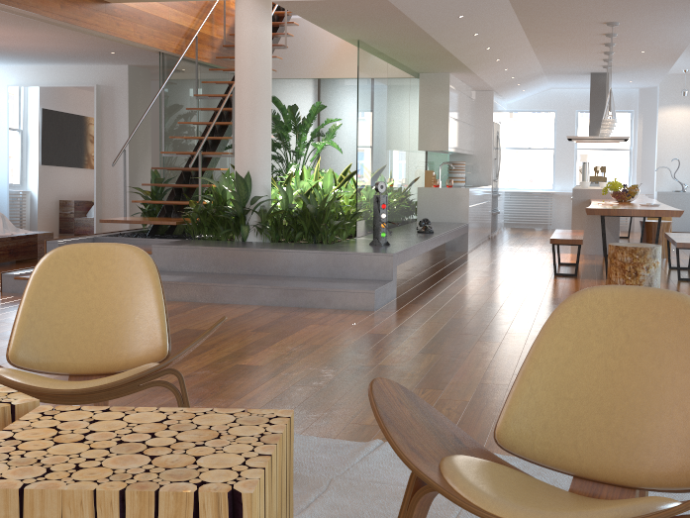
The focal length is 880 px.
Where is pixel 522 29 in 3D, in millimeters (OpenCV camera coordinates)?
(1853, -2405, 9026)

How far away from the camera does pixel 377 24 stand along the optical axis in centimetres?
742

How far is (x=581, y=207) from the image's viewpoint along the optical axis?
10.9 meters

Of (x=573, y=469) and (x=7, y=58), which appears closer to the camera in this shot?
(x=573, y=469)

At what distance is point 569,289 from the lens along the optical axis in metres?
7.66

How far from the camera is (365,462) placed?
3108 mm

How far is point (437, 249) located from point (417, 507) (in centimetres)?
867

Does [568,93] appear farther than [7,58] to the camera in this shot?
Yes

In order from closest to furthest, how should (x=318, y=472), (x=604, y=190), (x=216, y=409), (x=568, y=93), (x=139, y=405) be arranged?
1. (x=216, y=409)
2. (x=318, y=472)
3. (x=139, y=405)
4. (x=604, y=190)
5. (x=568, y=93)

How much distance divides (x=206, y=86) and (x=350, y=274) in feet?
15.4

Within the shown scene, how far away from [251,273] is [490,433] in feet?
13.5

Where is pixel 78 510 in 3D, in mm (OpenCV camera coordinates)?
(-425, 402, 1454)

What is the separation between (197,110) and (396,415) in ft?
27.5

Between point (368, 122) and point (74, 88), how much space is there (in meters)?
4.93

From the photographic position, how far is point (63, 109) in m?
11.9

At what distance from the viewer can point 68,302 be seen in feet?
10.9

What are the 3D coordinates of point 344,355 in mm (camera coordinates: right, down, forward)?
(-3, 535, 4928)

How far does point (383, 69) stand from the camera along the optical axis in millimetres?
9298

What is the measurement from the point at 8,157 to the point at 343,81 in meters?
4.63

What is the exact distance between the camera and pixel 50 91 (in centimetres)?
1190

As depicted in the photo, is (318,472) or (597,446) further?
(318,472)

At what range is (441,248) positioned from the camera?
35.7ft

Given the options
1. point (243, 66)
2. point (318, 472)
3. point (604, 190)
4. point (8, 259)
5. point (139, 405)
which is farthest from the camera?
point (604, 190)
